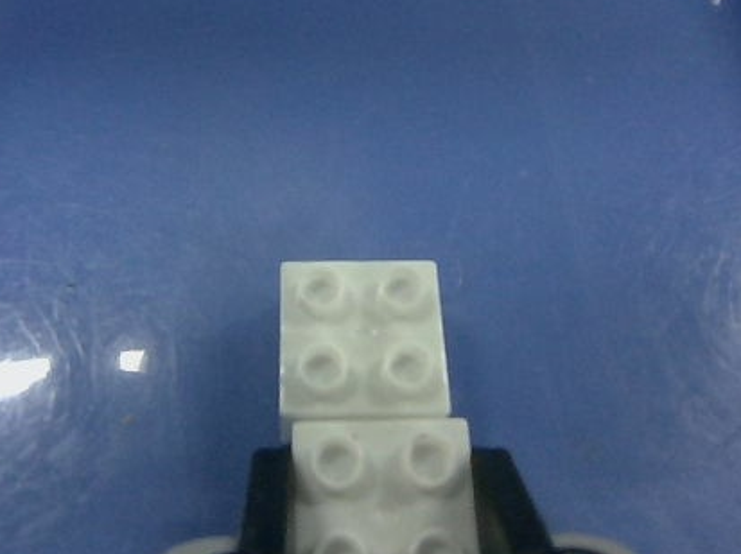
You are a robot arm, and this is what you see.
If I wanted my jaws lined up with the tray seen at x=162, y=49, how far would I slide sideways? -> left: 5.4 centimetres
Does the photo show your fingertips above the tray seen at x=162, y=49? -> no
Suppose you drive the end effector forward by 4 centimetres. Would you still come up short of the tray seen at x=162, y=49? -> yes
